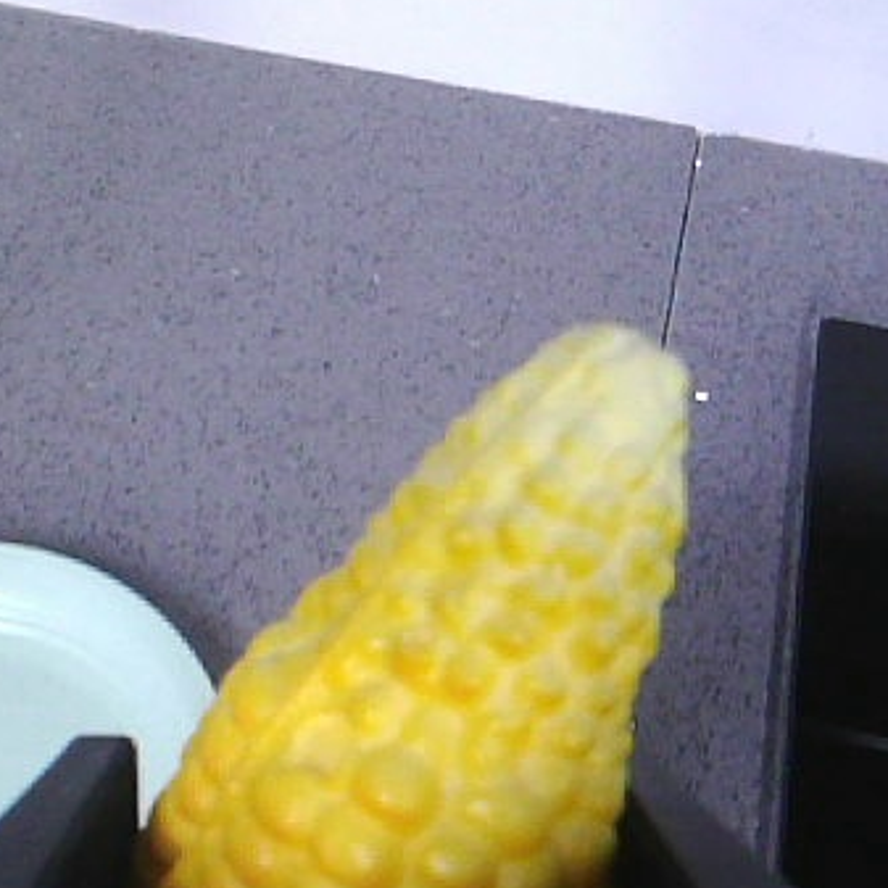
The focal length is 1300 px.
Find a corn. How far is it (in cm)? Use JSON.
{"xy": [375, 852], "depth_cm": 9.4}
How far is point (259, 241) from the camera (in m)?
0.569
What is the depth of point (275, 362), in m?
0.531
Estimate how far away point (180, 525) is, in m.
0.486
